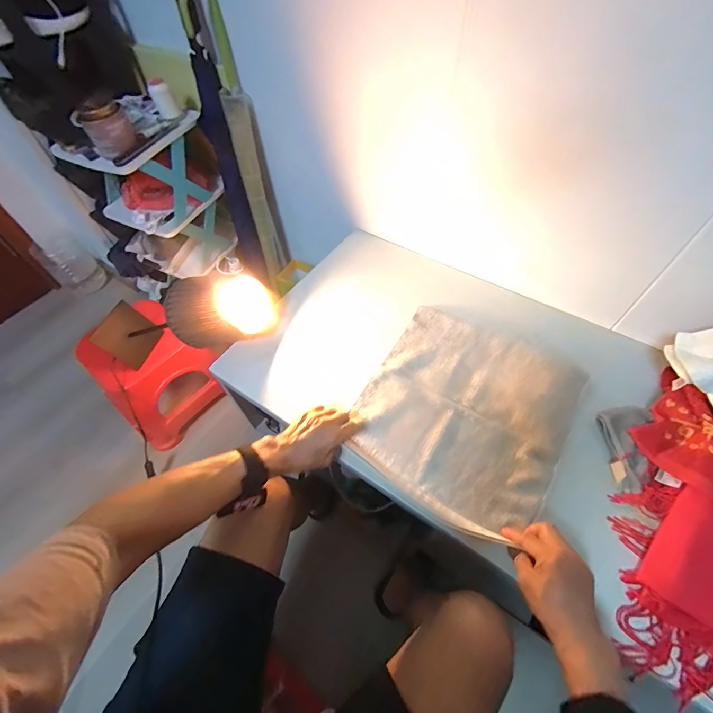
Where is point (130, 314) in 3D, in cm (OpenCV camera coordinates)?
(-54.2, -10.1, 85.5)

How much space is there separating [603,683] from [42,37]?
1286 mm

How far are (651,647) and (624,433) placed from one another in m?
0.269

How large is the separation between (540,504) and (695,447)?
23.5 cm

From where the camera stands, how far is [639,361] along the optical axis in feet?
2.122

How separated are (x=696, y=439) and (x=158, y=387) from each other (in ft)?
3.498

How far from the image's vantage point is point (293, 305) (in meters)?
0.749

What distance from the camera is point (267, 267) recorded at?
102.0cm

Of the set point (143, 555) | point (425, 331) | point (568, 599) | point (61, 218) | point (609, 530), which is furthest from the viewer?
point (61, 218)

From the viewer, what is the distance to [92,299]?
1294 mm

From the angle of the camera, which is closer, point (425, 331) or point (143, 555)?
point (143, 555)

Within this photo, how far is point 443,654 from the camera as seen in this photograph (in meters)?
0.413

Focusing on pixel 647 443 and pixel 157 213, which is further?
pixel 157 213

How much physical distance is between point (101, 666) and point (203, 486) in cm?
74.5

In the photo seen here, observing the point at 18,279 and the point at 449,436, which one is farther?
the point at 18,279

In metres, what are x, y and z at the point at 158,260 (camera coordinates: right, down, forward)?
(-0.532, -0.258, 0.955)

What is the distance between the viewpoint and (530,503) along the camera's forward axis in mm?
515

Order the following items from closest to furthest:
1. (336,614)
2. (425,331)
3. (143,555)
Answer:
(143,555), (425,331), (336,614)

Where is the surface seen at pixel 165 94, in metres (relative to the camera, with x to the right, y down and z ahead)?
(-0.413, -0.567, 0.770)

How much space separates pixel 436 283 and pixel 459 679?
66.6 cm

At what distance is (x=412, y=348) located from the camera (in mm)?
675

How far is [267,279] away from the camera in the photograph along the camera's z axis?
1051mm

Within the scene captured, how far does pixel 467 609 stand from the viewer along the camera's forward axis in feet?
1.437
